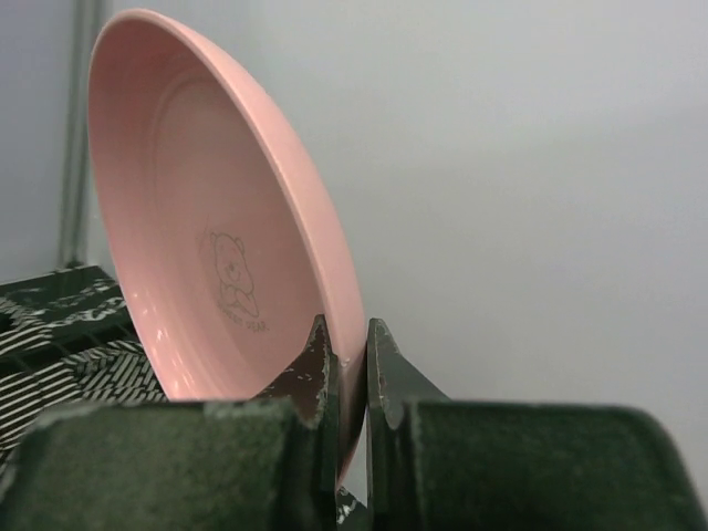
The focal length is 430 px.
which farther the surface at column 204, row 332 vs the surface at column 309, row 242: the surface at column 204, row 332
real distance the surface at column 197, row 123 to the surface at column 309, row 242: 10.7cm
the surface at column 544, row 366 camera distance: 39.5cm
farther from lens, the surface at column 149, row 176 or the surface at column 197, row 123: the surface at column 149, row 176
